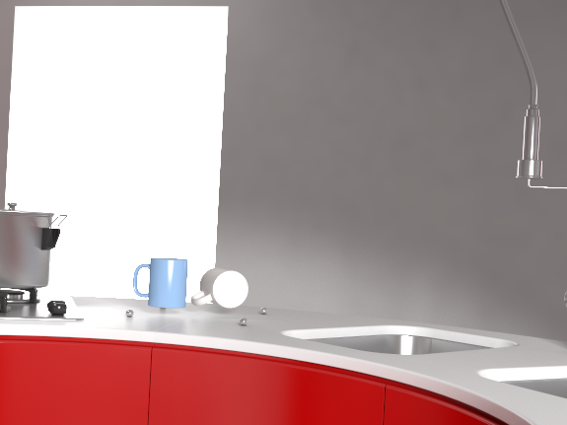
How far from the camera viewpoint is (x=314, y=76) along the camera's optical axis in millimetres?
5255

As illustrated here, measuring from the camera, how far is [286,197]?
526 centimetres

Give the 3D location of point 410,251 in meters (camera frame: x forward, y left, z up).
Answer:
(5.15, -0.74, -0.23)

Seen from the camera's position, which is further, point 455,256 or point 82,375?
point 455,256

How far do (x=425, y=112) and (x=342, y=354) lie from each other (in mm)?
3903

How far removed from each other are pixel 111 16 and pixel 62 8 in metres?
0.33

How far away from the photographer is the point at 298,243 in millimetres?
5246

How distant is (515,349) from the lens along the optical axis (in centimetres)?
160

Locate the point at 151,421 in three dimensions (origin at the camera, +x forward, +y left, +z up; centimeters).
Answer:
(155, 24, -37)

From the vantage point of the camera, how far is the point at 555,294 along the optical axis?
16.5 ft

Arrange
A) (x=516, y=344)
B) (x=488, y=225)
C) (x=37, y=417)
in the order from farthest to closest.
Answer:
(x=488, y=225)
(x=516, y=344)
(x=37, y=417)

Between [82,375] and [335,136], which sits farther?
[335,136]

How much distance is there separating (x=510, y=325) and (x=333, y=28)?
201 centimetres

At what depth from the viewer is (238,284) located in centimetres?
185

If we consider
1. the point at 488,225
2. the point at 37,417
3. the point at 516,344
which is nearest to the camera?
the point at 37,417

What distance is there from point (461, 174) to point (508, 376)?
384 cm

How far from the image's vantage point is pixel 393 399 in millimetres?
1305

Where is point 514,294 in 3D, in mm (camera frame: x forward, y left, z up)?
(5063, -1309, -467)

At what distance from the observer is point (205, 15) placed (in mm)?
5592

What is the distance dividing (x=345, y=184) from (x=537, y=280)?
1215mm

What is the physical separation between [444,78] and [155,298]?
368 centimetres

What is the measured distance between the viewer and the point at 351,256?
5197 mm

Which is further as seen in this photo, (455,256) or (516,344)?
(455,256)
